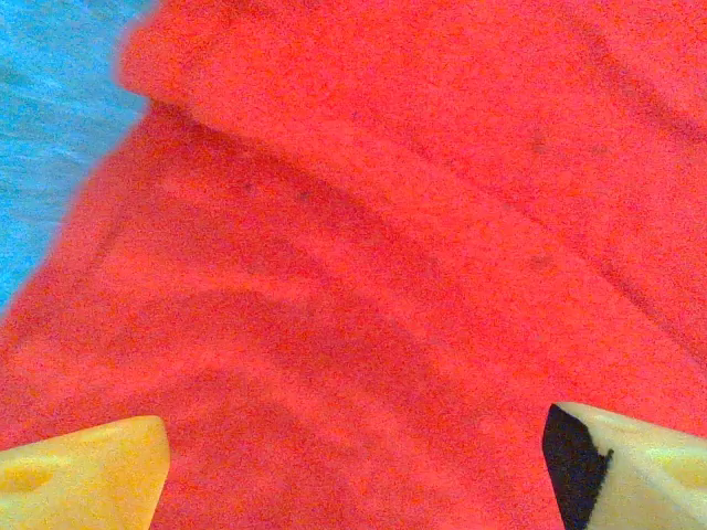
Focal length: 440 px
closest to cam between the surface at x=176, y=204 and the surface at x=581, y=511?
Options: the surface at x=176, y=204 | the surface at x=581, y=511
the surface at x=581, y=511

what is distance of the surface at x=256, y=404 to the camera
Options: 7.1 cm | 14.3 cm
14.3 cm

How far away does the surface at x=489, y=498 sit from the point where this was shot?
Options: 15.0 cm | 21.2 cm
15.0 cm

How far is the surface at x=239, y=177 from me, looking through this camera?
Options: 6.9 cm | 14.1 cm
14.1 cm

